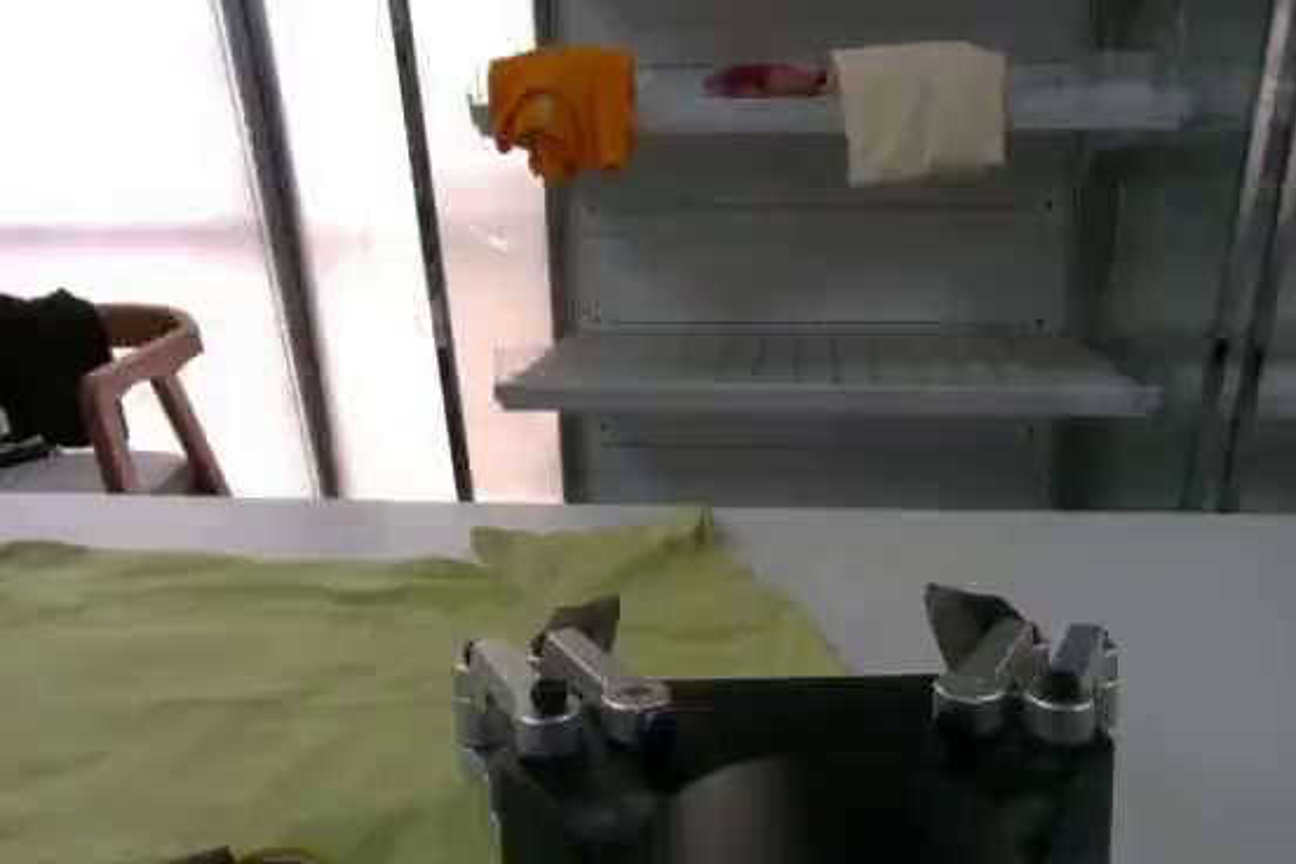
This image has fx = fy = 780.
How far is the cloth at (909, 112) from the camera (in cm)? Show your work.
True size ≈ 19.1 cm
Edges: (844, 118), (1003, 104)
Size in the image = √((1003 − 844)² + (118 − 104)²) = 160 px
Distance from the camera = focal length × true size ÷ size in the image = 780 × 19.1 ÷ 160 = 93.1 cm
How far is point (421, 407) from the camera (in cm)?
176.5
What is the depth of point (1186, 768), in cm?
29.9
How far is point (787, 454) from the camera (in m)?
1.454
